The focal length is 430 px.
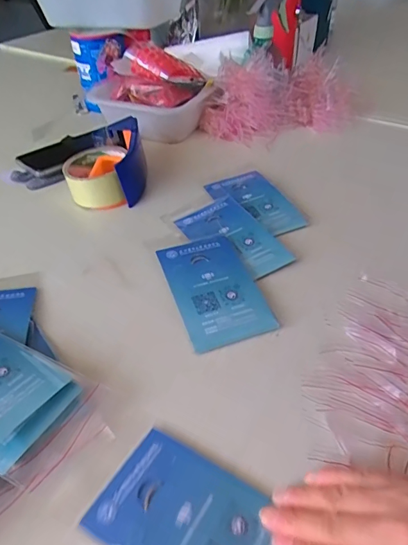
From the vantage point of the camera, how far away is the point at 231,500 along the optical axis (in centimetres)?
28.1

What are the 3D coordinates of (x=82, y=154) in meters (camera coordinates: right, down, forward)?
(-0.163, -0.158, 0.577)

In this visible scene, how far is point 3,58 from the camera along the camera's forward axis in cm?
108.5

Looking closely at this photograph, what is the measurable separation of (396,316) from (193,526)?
0.824ft

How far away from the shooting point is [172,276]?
1.414 feet

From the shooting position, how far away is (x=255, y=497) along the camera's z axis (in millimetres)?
283

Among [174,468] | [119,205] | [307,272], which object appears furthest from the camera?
[119,205]

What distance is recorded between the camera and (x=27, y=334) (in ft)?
1.273

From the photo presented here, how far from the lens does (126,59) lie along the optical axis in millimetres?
690

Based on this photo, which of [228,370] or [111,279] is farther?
[111,279]

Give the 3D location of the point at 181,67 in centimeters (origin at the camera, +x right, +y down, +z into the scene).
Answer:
(-3.5, -32.8, 69.0)

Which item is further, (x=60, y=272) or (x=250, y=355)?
(x=60, y=272)

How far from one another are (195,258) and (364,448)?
0.235 meters

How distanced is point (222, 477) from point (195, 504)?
0.083 feet

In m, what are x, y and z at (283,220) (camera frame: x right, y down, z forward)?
(0.094, -0.061, 0.506)

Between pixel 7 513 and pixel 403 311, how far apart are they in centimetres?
35.3

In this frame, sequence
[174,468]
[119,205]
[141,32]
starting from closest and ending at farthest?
[174,468], [119,205], [141,32]

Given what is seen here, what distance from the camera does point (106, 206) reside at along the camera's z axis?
551 millimetres

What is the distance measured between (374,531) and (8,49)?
1.266m

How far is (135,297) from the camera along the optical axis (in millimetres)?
414

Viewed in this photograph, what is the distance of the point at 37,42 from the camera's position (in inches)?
43.01

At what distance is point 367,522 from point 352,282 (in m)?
0.236

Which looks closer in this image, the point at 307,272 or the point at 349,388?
the point at 349,388
